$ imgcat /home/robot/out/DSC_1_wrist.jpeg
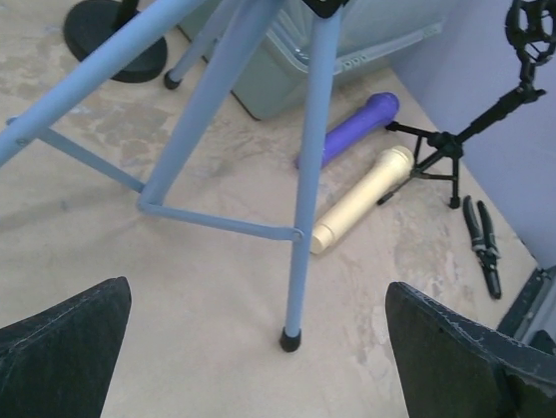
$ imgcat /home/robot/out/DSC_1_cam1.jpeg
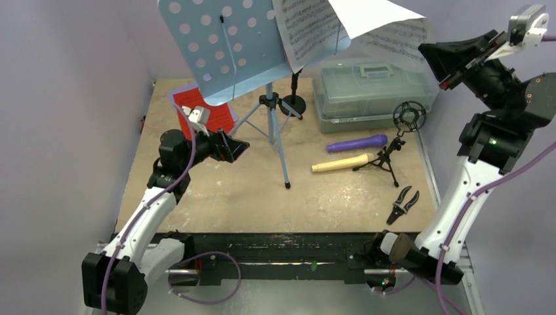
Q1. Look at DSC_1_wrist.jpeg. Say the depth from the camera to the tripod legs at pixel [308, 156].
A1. 25.8 cm

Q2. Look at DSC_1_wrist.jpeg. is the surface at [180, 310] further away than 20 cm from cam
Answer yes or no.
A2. yes

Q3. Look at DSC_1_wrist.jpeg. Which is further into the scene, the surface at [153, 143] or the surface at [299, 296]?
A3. the surface at [153, 143]

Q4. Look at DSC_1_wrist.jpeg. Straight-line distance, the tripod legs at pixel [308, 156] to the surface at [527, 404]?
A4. 20.3 cm

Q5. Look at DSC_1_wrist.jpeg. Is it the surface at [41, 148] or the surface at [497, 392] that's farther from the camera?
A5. the surface at [41, 148]

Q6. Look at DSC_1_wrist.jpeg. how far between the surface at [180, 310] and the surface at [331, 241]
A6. 18.3 cm

